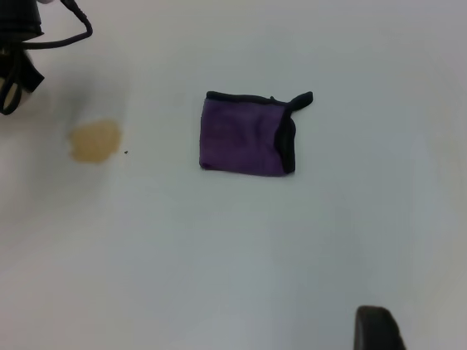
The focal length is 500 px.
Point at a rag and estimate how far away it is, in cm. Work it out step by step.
Location: (245, 135)
Edges: (200, 130), (294, 134)
Size in pixels = √((294 - 200)² + (134 - 130)²) = 94 px
Physical size ≈ 11.4 cm
Distance = focal length × physical size / size in pixels = 500 × 11.4 / 94 = 60.6 cm
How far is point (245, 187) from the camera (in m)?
0.575
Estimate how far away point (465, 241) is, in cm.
54.5
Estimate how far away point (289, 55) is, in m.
0.685
